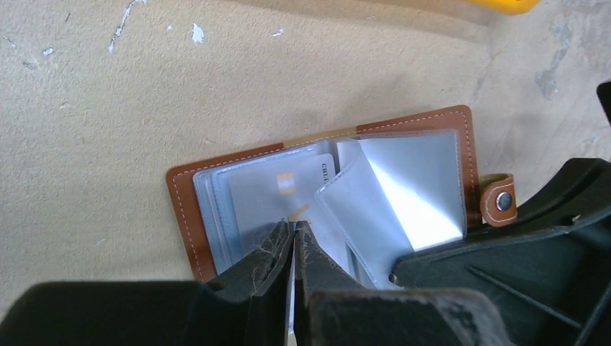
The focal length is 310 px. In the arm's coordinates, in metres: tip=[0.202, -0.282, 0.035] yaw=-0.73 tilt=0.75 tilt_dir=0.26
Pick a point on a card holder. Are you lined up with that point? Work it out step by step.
Card holder: at (450, 119)
Going straight down, the gripper lands at: (275, 212)
Gap right in the picture ~ 0.082 m
Gap up in the picture ~ 0.051 m
Picture right, in the arm's axes = (cos(yaw), sin(yaw)) = (cos(-0.73), sin(-0.73)) = (0.745, -0.667)
Picture up, in the arm's axes = (-sin(yaw), cos(yaw)) = (0.667, 0.745)
Move = gap right * picture right + gap up * picture up = 0.082 * (0.745, -0.667) + 0.051 * (0.667, 0.745) = (0.095, -0.017) m
Goal = tip + move = (0.202, -0.282) + (0.095, -0.017) = (0.297, -0.299) m
Length of the move = sqrt(0.095**2 + (-0.017)**2) = 0.097 m
Lined up (within 0.02 m)? 0.097 >= 0.02, so no
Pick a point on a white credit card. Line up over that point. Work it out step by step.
White credit card: at (274, 187)
Going straight down, the gripper lands at: (275, 212)
Gap right in the picture ~ -0.004 m
Gap up in the picture ~ 0.017 m
Picture right, in the arm's axes = (cos(yaw), sin(yaw)) = (cos(-0.73), sin(-0.73)) = (0.745, -0.667)
Picture up, in the arm's axes = (-sin(yaw), cos(yaw)) = (0.667, 0.745)
Move = gap right * picture right + gap up * picture up = -0.004 * (0.745, -0.667) + 0.017 * (0.667, 0.745) = (0.008, 0.015) m
Goal = tip + move = (0.202, -0.282) + (0.008, 0.015) = (0.210, -0.267) m
Length of the move = sqrt(0.008**2 + 0.015**2) = 0.017 m
Lined up before the move (within 0.02 m)? 0.017 < 0.02, so yes
